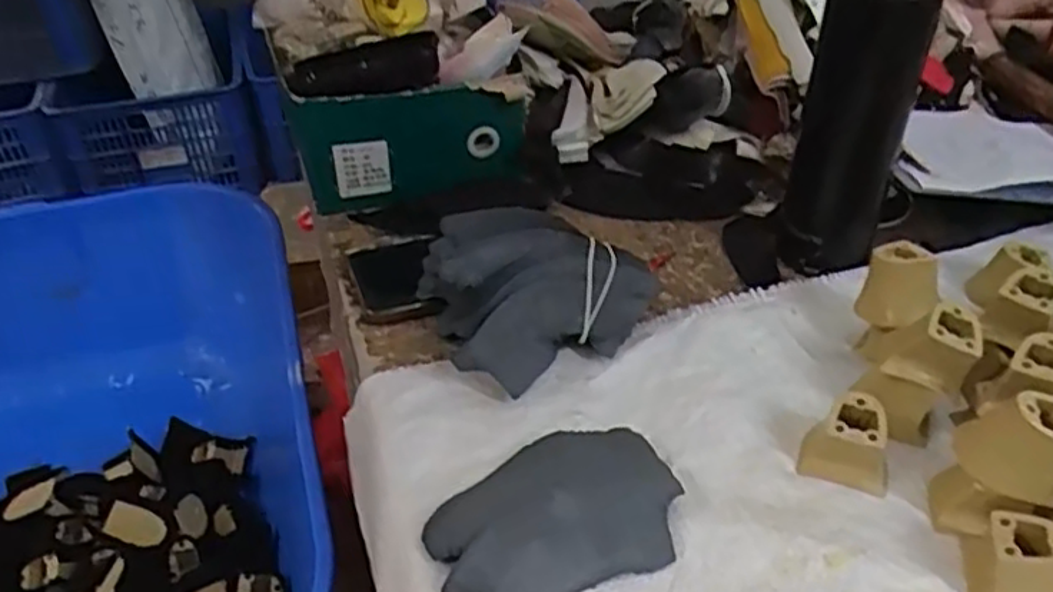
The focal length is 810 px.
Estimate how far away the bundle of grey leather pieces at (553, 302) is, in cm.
49.9
